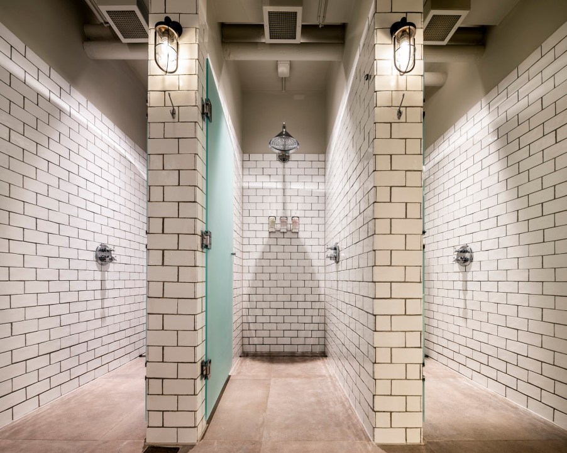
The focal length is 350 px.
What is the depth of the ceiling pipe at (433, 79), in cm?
385.7
